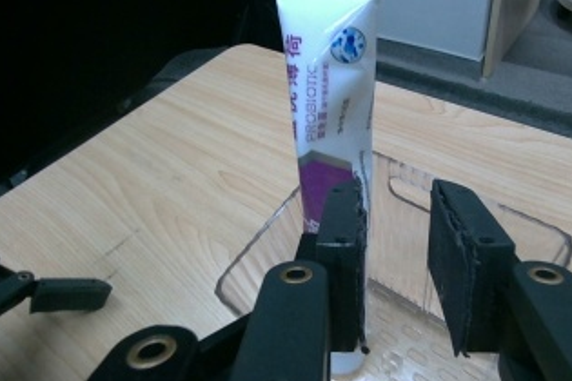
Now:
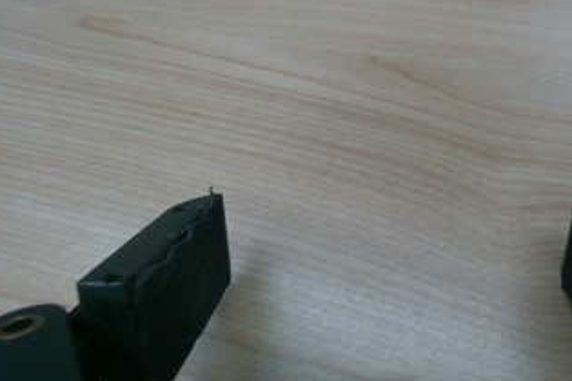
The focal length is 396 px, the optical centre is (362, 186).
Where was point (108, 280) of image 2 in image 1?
on the gripper
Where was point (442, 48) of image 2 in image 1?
out of view
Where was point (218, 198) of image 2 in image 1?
on the gripper
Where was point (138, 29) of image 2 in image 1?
out of view
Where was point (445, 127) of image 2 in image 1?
out of view
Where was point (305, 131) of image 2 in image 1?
out of view
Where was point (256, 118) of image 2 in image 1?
out of view
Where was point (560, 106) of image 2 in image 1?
out of view
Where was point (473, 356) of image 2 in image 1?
out of view
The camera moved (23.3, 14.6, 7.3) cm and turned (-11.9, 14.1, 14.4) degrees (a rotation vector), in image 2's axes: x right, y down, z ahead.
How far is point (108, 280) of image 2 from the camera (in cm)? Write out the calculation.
In image 1: it moves with the camera, so can't triangulate
Depth ≈ 5.6 cm
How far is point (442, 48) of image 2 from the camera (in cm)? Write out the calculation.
In image 1: out of view, so can't triangulate
Depth ≈ 14.1 cm
